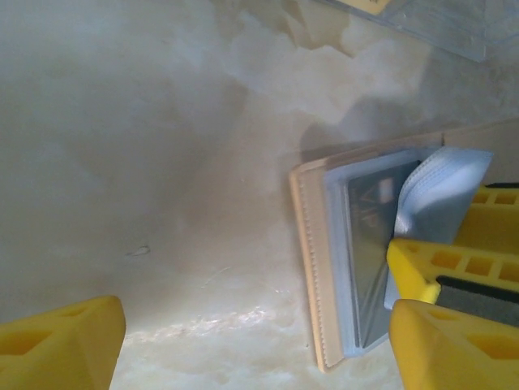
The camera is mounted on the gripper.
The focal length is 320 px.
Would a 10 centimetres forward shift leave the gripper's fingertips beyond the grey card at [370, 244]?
yes

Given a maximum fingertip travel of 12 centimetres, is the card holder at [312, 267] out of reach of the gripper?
no

